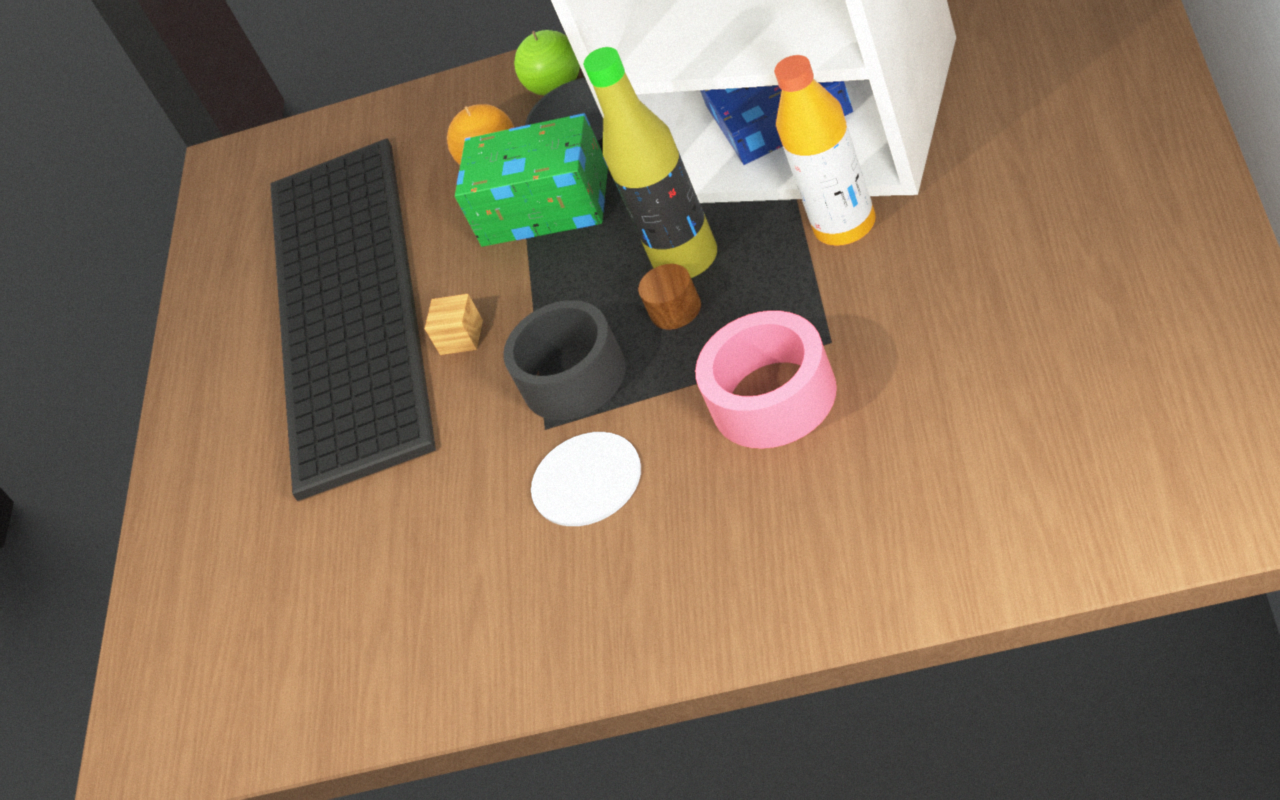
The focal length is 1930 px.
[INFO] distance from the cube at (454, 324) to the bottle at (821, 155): 36 centimeters
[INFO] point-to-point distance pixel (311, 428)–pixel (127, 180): 222 centimeters
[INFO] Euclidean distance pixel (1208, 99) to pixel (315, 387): 82 centimeters
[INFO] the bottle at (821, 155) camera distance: 159 centimeters
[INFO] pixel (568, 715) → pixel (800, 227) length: 50 centimeters
